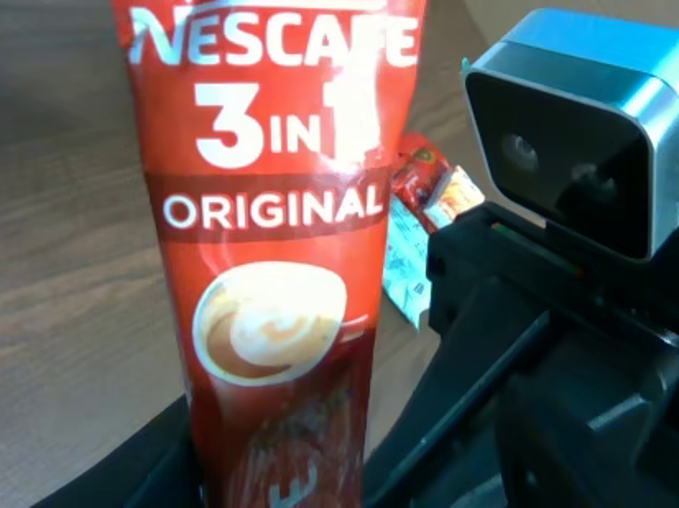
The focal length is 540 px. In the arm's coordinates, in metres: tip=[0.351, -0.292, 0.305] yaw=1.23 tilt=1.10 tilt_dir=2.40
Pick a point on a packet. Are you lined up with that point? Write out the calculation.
Packet: at (267, 5)
Where the gripper would land, going straight down: (29, 469)
Offset right in the image ≈ -0.046 m, ignoring height (the point only appears right of the landing spot because of the viewpoint)
Offset up in the image ≈ 0.028 m
Image right, in the arm's axes = (cos(yaw), sin(yaw)) = (cos(1.23), sin(1.23)) = (0.334, 0.942)
Image up, in the arm's axes = (-sin(yaw), cos(yaw)) = (-0.942, 0.334)
Move = offset right × image right + offset up × image up = -0.046 × (0.334, 0.942) + 0.028 × (-0.942, 0.334) = (-0.042, -0.034) m
Goal = tip + move = (0.351, -0.292) + (-0.042, -0.034) = (0.309, -0.326) m
Length of the move = √((-0.042)² + (-0.034)²) = 0.054 m
Lined up (within 0.02 m)? 0.054 ≥ 0.02, so no
